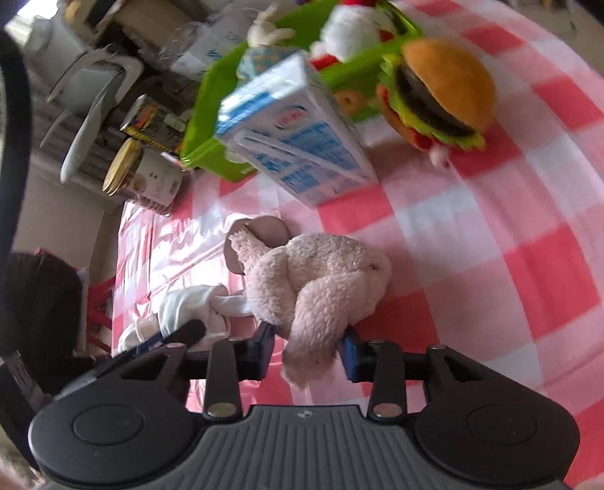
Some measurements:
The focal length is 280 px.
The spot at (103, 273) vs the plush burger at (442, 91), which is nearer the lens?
plush burger at (442, 91)
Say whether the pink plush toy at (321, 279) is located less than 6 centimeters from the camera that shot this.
no
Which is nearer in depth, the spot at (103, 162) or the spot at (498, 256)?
spot at (498, 256)
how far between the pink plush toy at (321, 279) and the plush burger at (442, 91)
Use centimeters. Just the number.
12.2
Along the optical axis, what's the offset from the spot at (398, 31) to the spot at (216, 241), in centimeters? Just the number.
12.2
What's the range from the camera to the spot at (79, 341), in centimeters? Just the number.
78.6
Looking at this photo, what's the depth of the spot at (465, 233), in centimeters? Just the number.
15.6
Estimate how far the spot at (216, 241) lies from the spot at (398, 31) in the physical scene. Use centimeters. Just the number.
27.0
